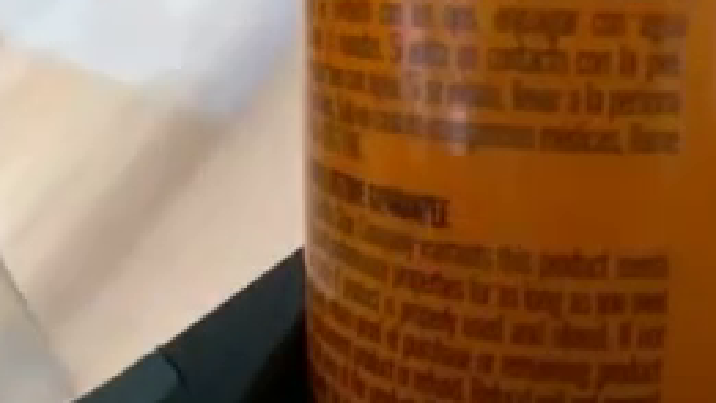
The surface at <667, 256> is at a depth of 6.2 cm.
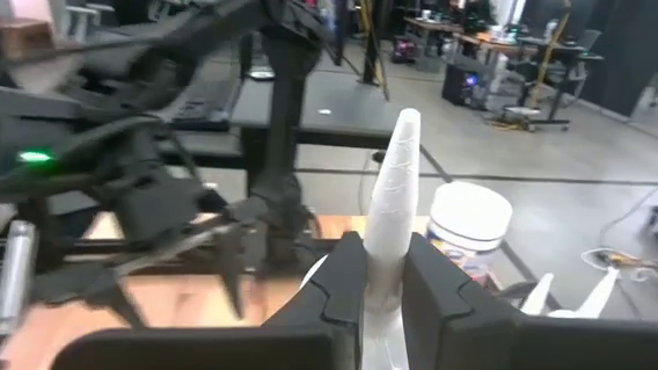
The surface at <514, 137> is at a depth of 416.9 cm.
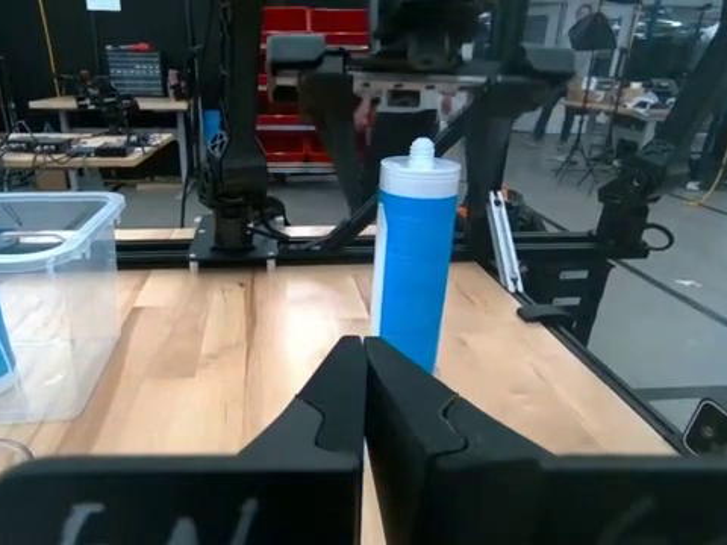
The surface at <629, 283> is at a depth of 307.9 cm.
